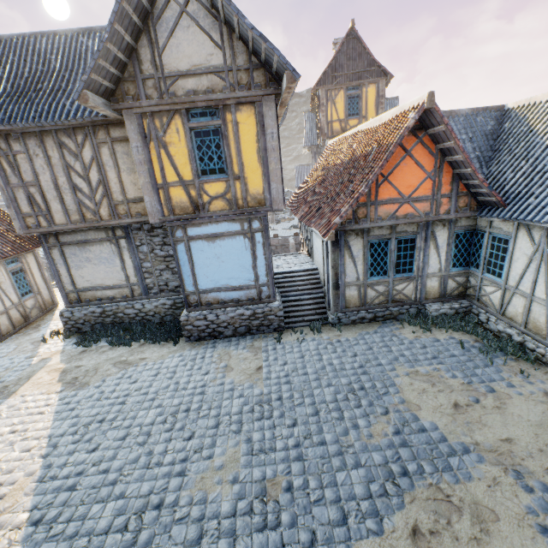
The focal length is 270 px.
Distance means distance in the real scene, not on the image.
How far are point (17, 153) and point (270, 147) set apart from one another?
7537mm

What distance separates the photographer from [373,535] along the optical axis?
12.9ft

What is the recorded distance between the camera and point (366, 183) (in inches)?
268

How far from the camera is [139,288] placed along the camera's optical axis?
34.2 ft

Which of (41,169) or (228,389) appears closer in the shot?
(228,389)

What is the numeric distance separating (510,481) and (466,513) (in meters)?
1.03

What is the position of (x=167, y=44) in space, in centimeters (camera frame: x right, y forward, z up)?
(-264, 679, 568)

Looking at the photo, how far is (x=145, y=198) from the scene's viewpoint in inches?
314

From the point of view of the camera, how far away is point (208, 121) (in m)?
7.43

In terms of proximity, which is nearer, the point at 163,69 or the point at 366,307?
the point at 163,69

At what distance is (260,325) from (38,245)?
11.4 m

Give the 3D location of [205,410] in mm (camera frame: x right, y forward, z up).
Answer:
(-1613, 6410, -3195)

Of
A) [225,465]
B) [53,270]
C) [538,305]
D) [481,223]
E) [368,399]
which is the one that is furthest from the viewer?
[53,270]

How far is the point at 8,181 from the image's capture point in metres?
8.41

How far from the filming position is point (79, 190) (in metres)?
8.59

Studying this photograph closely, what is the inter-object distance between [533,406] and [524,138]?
7.26 m

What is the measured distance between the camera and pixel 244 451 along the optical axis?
535cm

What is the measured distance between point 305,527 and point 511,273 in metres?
7.90

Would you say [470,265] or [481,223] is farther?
[470,265]

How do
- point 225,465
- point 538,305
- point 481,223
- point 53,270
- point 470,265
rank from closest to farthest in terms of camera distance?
point 225,465, point 538,305, point 481,223, point 470,265, point 53,270

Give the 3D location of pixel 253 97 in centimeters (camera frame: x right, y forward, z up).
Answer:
(-53, 725, 468)

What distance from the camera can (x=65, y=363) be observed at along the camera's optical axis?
28.8 feet

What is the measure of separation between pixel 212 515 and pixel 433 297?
8619 mm
